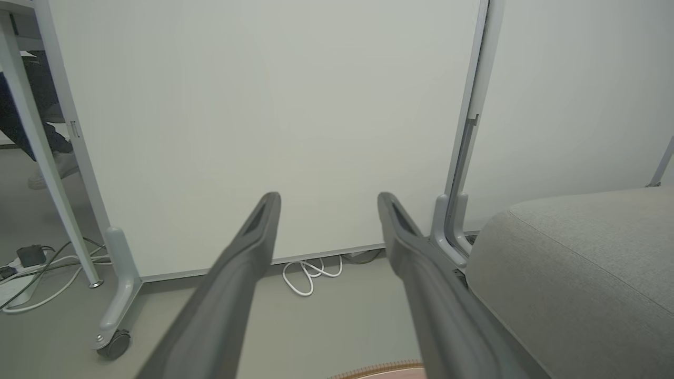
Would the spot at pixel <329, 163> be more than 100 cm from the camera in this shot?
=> No.
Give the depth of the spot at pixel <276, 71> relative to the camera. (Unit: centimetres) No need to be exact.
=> 61 cm.
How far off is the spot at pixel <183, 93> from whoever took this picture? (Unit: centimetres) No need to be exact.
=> 58 cm.
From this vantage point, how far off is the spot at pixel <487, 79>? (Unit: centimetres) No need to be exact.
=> 75 cm.
